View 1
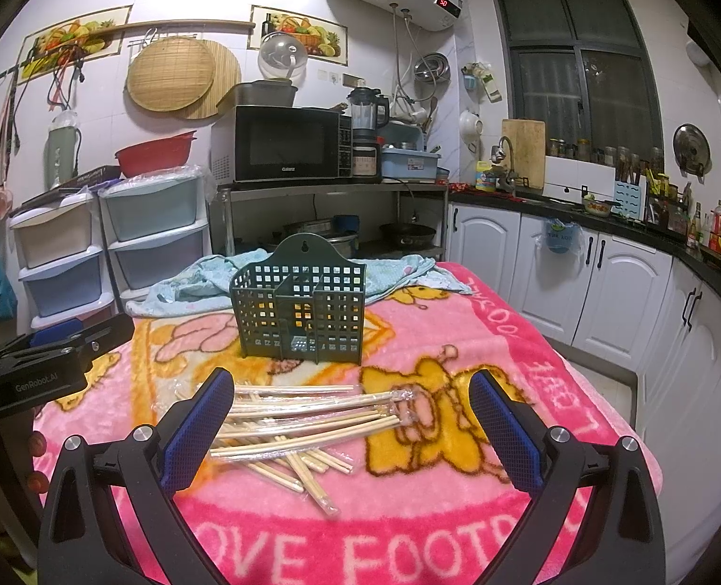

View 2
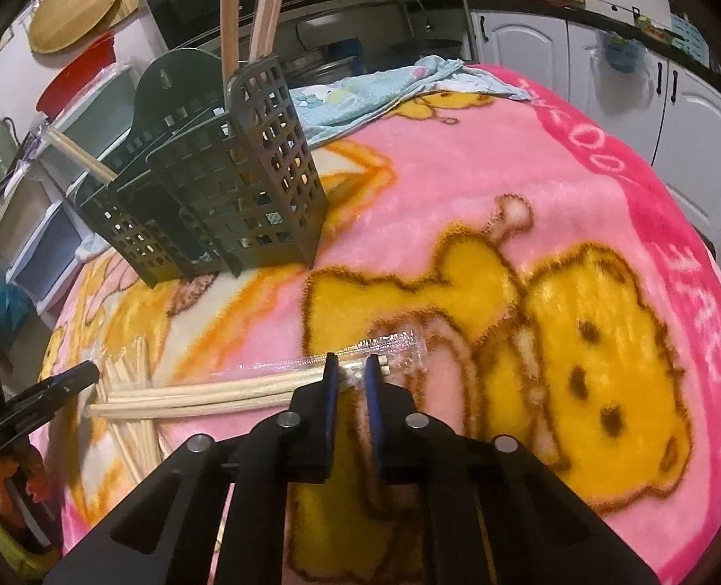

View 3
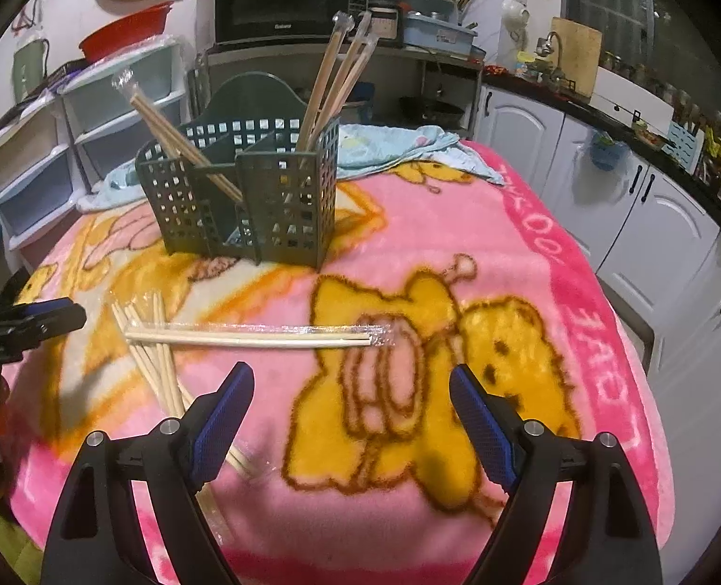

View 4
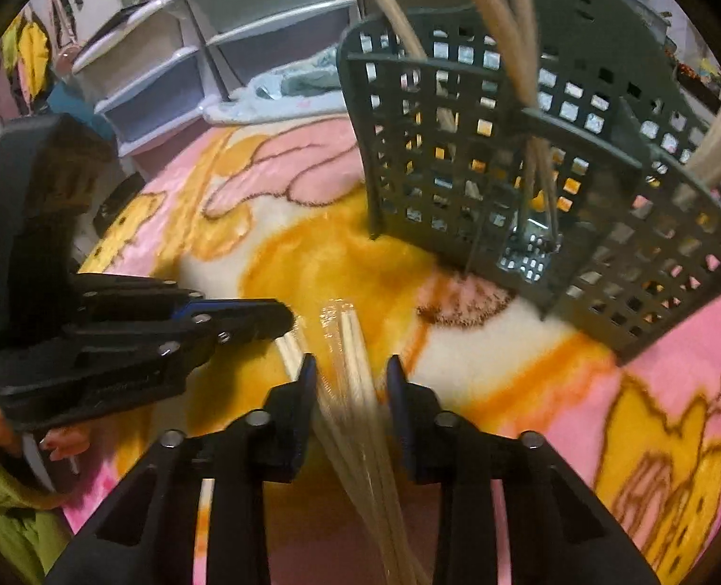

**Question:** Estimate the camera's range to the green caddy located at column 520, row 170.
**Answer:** 8.7 cm

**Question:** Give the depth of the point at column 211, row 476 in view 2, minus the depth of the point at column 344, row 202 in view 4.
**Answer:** -13.3 cm

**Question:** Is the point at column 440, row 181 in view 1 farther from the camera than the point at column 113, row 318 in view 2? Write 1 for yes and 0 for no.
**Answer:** 1

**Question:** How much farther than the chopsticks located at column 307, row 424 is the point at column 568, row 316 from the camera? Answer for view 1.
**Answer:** 87.0 cm

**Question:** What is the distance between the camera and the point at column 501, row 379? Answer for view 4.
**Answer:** 11.8 cm

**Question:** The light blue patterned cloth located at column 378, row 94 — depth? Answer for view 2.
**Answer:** 29.6 cm

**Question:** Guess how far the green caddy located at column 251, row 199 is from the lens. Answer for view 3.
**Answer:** 20.5 cm

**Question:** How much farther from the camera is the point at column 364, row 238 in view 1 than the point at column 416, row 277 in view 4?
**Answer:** 148.2 cm

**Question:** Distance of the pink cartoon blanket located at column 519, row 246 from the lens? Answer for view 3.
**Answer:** 29.1 cm

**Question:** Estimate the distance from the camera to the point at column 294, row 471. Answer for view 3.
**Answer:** 13.7 cm

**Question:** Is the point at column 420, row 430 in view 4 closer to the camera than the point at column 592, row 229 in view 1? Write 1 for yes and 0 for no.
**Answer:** 1

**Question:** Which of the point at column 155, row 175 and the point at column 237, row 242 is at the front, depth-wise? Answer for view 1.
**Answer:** the point at column 155, row 175

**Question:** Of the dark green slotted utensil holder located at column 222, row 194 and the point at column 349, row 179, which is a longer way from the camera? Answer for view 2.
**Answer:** the point at column 349, row 179

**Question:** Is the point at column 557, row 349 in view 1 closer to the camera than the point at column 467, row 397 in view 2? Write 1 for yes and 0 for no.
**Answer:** 0

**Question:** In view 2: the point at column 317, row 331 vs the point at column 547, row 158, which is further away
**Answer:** the point at column 547, row 158

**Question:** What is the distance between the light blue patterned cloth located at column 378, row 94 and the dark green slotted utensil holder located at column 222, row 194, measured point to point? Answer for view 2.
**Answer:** 26.6 cm

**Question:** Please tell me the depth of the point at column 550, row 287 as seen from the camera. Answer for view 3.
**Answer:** 24.4 cm

